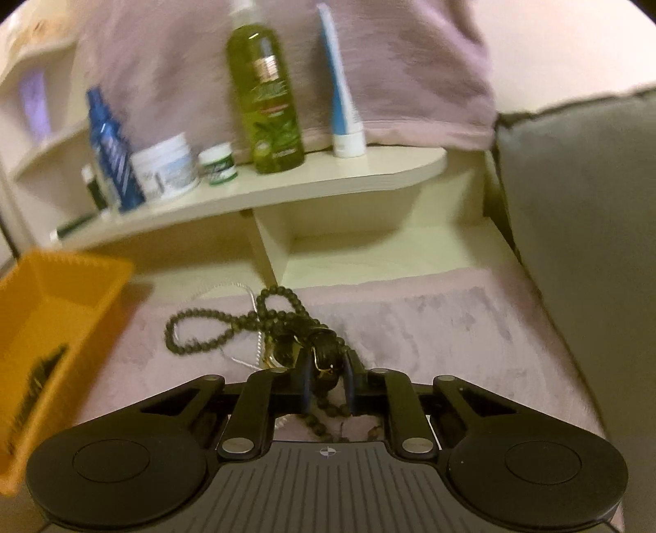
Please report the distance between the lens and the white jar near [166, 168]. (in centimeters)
25.2 centimeters.
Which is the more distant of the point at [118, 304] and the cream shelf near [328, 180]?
The point at [118, 304].
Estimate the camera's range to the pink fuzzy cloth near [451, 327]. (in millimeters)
210 millimeters.
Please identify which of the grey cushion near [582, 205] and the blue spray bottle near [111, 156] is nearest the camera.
The grey cushion.
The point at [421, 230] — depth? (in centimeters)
33.0 centimeters.
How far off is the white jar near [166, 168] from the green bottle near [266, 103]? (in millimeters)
115 millimeters.
